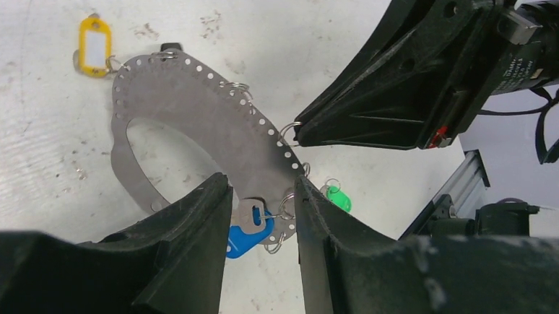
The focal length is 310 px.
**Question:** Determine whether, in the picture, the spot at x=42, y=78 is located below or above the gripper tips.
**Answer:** Above

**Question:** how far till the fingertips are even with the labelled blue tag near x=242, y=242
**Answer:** 0.3 inches

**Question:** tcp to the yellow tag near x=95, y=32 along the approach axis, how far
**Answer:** 5.6 inches

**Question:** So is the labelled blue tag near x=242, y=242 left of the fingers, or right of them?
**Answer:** Left

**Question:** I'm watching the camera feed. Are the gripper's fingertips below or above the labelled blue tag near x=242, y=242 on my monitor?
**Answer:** Above

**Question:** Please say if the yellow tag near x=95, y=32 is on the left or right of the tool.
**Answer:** Left

